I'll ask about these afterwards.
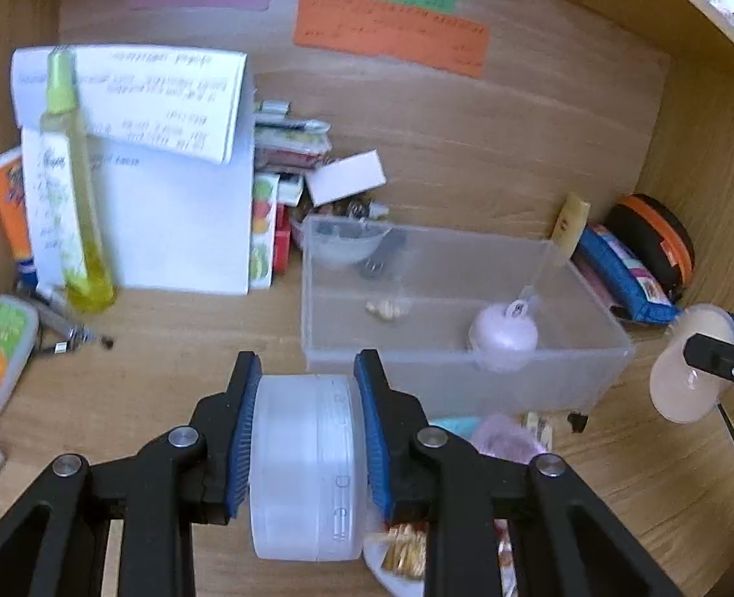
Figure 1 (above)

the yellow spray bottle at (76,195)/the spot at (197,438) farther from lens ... yellow spray bottle at (76,195)
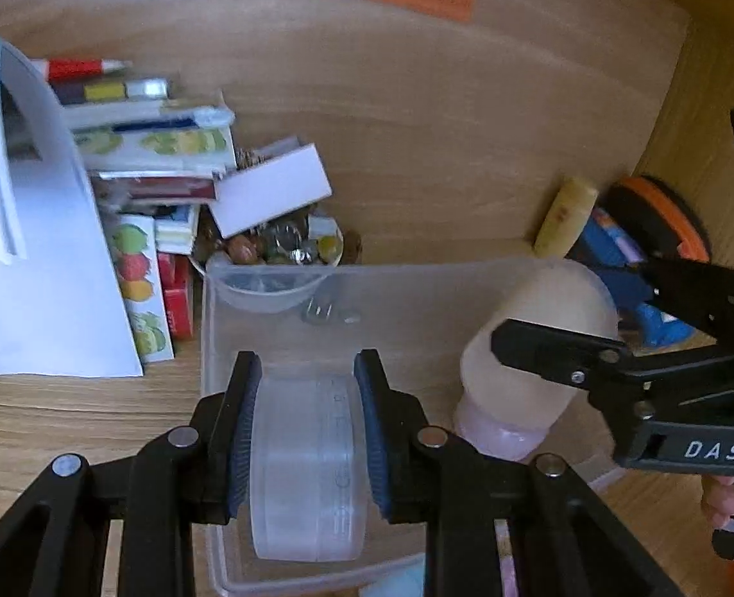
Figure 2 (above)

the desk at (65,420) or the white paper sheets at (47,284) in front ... white paper sheets
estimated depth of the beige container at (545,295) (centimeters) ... 16
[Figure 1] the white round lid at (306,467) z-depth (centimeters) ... 9
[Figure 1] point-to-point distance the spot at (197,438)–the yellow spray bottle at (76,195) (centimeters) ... 25
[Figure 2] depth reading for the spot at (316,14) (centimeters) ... 21
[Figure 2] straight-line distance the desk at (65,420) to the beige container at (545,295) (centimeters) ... 27
